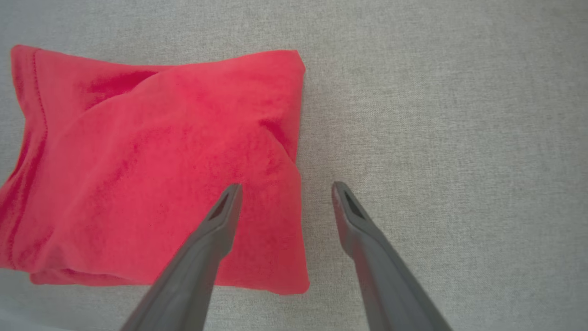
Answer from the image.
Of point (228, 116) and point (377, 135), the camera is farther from point (377, 135).
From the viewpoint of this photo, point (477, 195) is 15.8cm away.
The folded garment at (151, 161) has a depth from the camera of 13.9cm.
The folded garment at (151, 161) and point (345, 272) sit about 15.1cm from each other.
